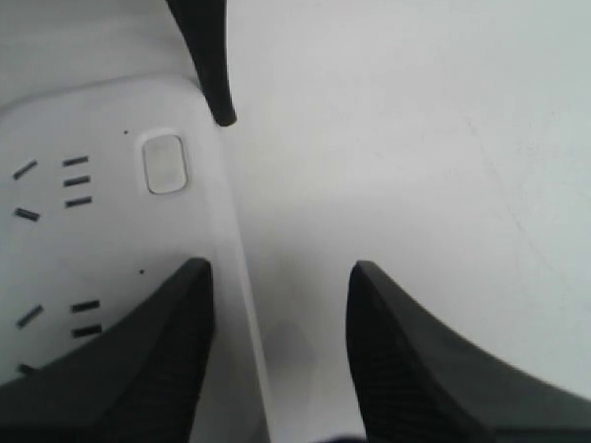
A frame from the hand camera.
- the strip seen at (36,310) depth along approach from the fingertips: 0.6cm
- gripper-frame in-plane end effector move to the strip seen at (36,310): left 6.2cm, up 0.0cm
